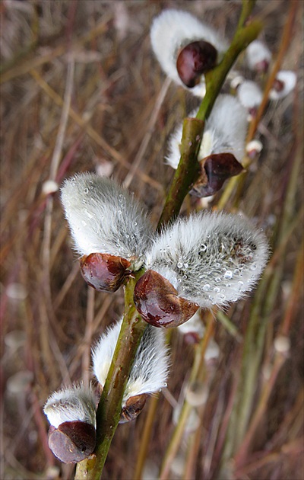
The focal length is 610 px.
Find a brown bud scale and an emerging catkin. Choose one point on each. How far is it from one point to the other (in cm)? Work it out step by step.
Brown bud scale: at (161, 302), depth ≈ 7.4 cm
Emerging catkin: at (210, 258), depth ≈ 7.1 cm
Difference in the image plane ≈ 0.8 cm
Depth difference = 7.4 - 7.1 = 0.3 cm
Straight-line distance = sqrt(difference in the image plane^2 + depth difference^2) = sqrt(0.8^2 + 0.3^2) = 0.9 cm
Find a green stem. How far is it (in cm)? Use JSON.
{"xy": [197, 128], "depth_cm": 8.8}
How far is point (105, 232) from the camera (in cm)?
8.0
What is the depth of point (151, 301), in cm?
7.5
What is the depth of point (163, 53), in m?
0.10
